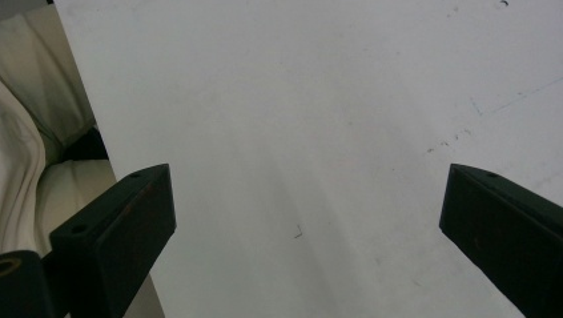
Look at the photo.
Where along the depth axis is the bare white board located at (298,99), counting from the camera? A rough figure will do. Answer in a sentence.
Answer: The distance between the lens and the bare white board located at (298,99) is 21 cm.
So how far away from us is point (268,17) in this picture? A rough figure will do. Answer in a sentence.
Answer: As far as I can tell, point (268,17) is 22 cm from the camera.
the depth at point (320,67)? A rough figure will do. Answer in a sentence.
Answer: In this image, the depth of point (320,67) is roughly 21 cm.
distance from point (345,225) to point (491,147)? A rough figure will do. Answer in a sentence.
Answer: Measured point to point, point (345,225) and point (491,147) are 11 cm apart.
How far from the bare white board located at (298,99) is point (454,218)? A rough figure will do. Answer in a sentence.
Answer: Measured in 3D, the distance from point (454,218) to the bare white board located at (298,99) is 14 cm.
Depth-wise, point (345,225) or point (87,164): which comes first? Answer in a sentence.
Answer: Of point (345,225) and point (87,164), the shallower in depth is point (345,225).
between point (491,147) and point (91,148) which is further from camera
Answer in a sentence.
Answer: Seen from the camera, of point (491,147) and point (91,148) the further one is point (91,148).
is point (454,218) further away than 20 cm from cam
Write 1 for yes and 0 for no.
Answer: 0
